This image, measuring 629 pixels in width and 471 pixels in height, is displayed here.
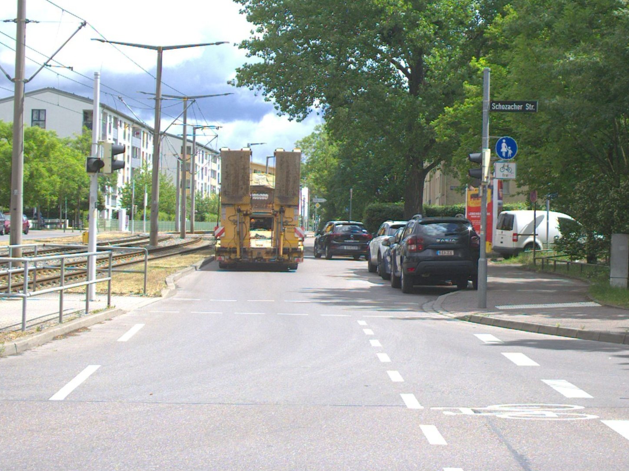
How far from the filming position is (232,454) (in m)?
9.76

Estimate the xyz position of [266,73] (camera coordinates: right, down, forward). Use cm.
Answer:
(-208, -699, 6489)

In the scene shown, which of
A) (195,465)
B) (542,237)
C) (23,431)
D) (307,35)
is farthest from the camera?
(307,35)

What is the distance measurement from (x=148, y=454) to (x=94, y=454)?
360mm

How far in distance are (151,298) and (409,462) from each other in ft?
61.1

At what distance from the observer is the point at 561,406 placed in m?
12.8

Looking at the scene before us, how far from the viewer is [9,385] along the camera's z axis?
13538 mm

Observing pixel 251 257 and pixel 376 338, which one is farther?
pixel 251 257

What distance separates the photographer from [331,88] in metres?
63.5

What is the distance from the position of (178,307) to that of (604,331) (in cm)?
849

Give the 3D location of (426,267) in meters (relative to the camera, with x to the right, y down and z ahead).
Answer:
(2.39, 0.67, 31.84)

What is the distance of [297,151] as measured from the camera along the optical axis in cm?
4227

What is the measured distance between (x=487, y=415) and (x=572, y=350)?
636 centimetres

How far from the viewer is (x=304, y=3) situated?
207 ft

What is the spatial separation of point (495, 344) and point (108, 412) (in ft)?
26.8

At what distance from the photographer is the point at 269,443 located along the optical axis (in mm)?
10518

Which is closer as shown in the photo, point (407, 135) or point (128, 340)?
point (128, 340)

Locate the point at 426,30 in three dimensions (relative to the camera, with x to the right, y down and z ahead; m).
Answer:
(4.59, -8.37, 61.27)

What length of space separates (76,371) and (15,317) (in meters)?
6.81

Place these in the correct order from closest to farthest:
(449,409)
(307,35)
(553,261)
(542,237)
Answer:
(449,409) → (553,261) → (542,237) → (307,35)

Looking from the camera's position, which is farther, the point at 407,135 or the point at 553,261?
the point at 407,135

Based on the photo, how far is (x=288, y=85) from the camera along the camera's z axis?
64330 mm

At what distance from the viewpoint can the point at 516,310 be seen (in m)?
25.3
